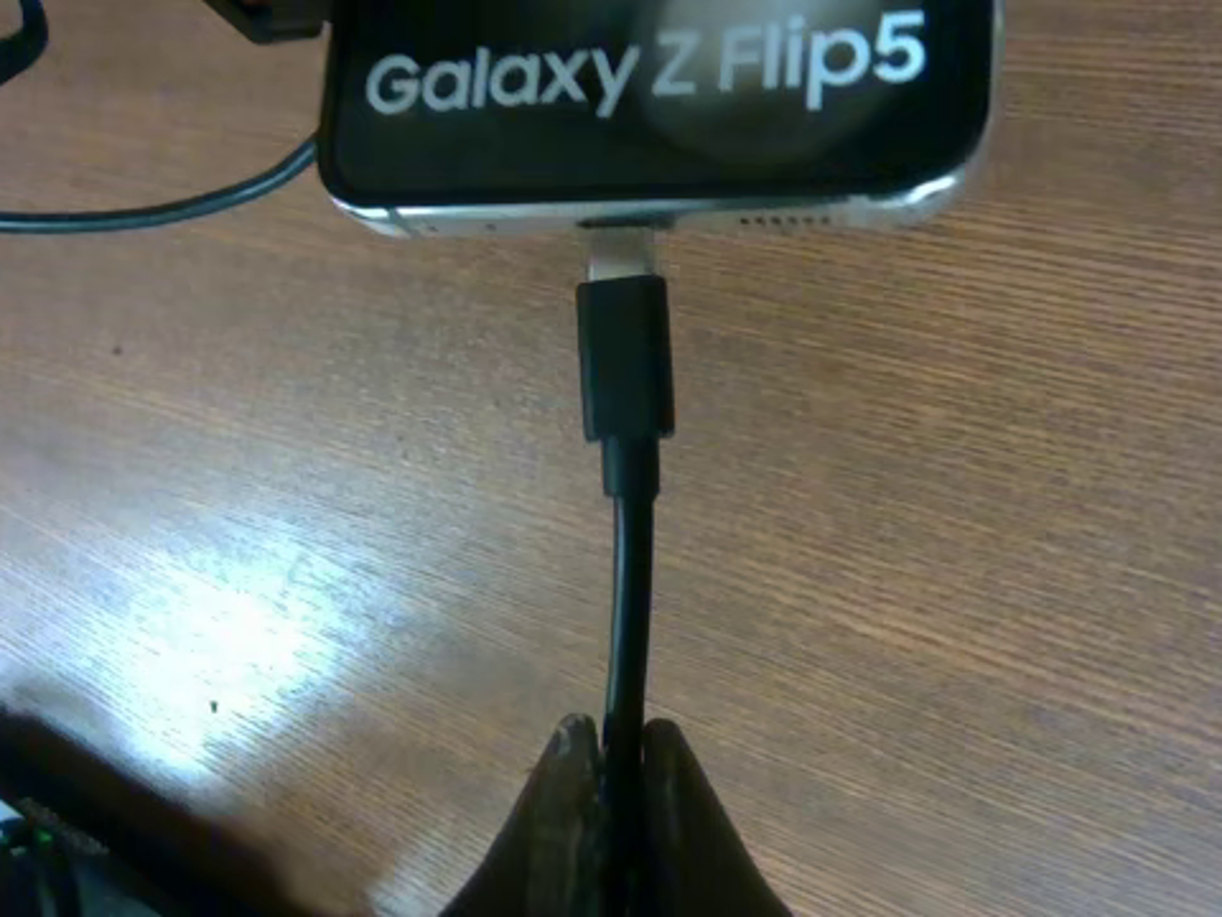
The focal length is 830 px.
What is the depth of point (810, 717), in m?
0.214
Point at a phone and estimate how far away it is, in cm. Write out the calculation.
Location: (528, 115)
Opposite edges: (324, 118), (991, 118)
Apparent size = 991 − 324 = 667 px
True size ≈ 6.9 cm
Distance from the camera = focal length × true size ÷ apparent size = 830 × 6.9 ÷ 667 = 8.6 cm
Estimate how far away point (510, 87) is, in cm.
8.6
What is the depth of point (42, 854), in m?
0.269
